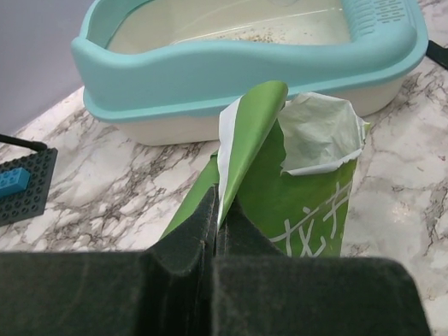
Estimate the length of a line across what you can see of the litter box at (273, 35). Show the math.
Real size ≈ 43.2 cm
Edges: (75, 60), (422, 17)
Size in pixels = √((422 - 75)² + (60 - 17)²) = 350 px
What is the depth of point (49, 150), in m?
0.567
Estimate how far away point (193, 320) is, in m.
0.059
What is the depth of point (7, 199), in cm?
51.5
